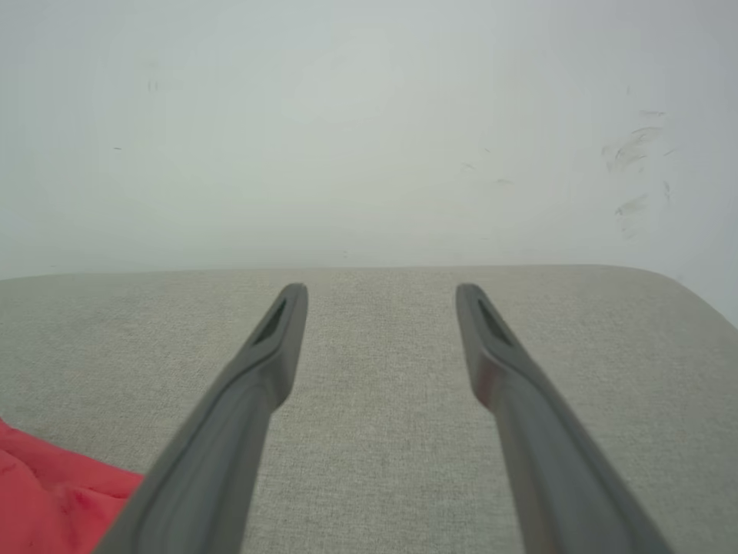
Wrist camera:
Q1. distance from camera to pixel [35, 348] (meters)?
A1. The range from the camera to pixel [35, 348] is 0.405 meters.

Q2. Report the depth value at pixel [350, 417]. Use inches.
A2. In camera coordinates, pixel [350, 417] has a depth of 11.4 inches.

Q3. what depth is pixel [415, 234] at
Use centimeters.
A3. The camera sees pixel [415, 234] at a depth of 65.3 centimeters.

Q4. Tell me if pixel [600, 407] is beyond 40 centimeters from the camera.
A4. no

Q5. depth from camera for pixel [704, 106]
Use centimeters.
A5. The camera sees pixel [704, 106] at a depth of 50.4 centimeters.

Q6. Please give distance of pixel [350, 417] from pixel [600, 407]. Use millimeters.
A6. The distance from pixel [350, 417] to pixel [600, 407] is 192 millimeters.

